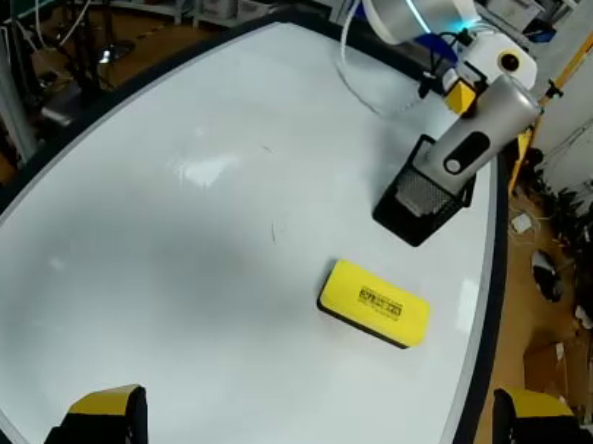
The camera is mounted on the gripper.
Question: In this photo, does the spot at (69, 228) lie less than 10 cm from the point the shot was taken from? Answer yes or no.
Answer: No.

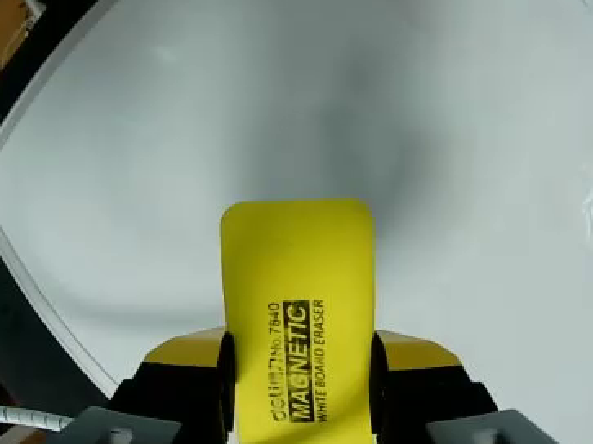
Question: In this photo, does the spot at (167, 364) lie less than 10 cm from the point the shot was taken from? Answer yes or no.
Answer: Yes.

